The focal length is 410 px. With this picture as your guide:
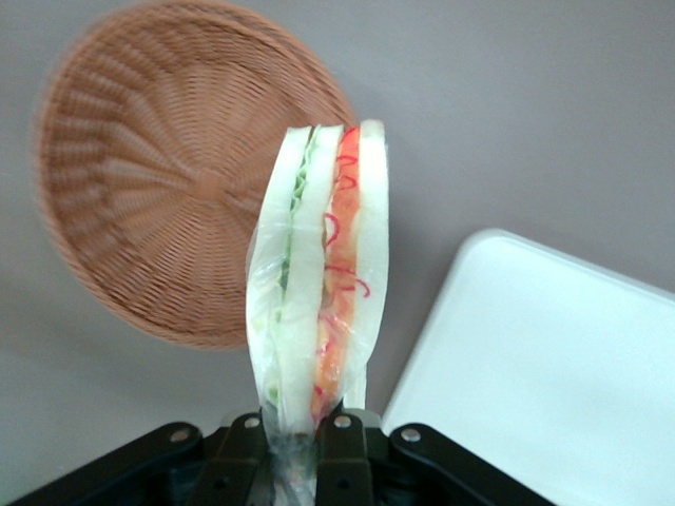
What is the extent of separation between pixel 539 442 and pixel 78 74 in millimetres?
567

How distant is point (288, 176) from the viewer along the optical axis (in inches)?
6.09

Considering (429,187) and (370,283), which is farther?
(429,187)

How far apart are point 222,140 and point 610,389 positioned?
0.459m

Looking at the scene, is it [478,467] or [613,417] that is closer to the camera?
[478,467]

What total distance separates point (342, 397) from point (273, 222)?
6.3 cm

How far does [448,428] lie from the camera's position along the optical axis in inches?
17.52

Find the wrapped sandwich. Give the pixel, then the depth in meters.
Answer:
(322, 274), 0.133 meters

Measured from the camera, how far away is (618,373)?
0.413 m

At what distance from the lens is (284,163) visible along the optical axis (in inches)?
6.26

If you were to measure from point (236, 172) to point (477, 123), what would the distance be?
224 mm

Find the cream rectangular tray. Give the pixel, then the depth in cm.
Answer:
(548,369), 41.8 cm

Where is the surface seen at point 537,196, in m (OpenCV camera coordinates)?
(0.183, -0.058, 0.378)

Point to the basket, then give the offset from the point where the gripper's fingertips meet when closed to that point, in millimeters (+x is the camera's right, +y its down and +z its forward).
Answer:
(158, 221), offset (-166, -88, 236)

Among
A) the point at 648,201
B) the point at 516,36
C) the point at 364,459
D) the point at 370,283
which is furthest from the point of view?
the point at 648,201

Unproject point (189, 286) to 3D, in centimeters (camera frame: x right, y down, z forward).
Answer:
(-15.2, 2.8, 41.2)

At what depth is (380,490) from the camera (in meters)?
0.107

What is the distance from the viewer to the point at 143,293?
398 millimetres

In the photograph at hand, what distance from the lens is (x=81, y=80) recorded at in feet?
1.116

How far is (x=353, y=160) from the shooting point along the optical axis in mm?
155
